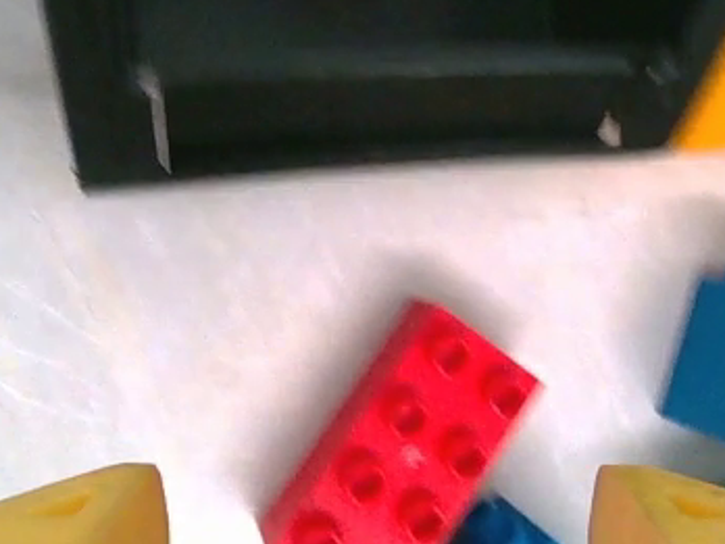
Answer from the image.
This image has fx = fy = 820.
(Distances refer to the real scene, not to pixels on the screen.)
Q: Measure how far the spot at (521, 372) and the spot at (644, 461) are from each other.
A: 0.056 m
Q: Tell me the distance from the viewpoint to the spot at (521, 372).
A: 0.186 m
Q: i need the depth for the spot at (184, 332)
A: 0.186 m
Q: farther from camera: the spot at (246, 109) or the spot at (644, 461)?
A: the spot at (644, 461)
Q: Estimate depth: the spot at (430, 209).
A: 0.198 m
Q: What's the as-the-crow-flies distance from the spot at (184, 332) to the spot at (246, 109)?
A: 0.065 m
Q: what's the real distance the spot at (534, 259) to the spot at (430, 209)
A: 0.030 m
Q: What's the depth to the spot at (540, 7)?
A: 0.195 m
